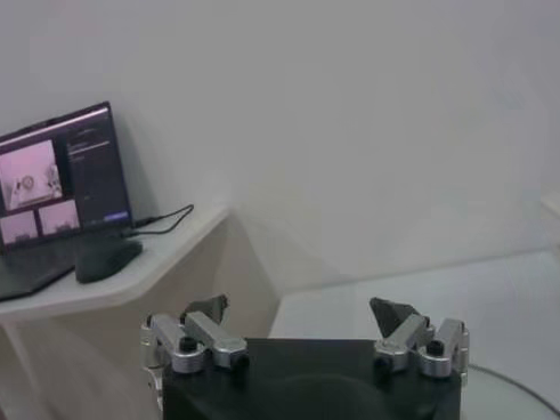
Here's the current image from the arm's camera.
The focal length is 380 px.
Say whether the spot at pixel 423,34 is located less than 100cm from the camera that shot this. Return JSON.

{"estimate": true}

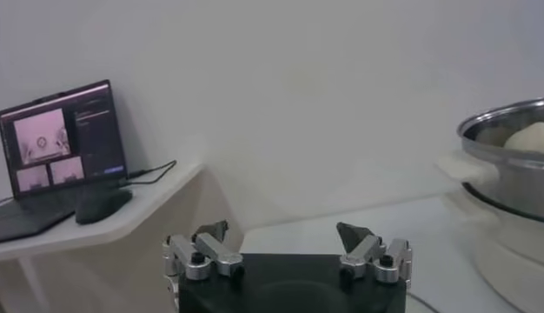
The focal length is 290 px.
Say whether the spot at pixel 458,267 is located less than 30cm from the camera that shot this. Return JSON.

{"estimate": false}

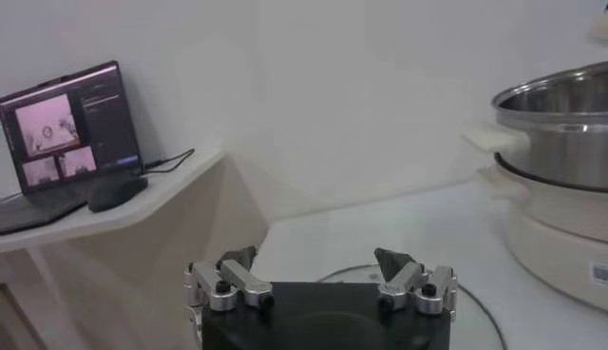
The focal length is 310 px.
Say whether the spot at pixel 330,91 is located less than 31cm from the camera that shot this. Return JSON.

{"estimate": false}

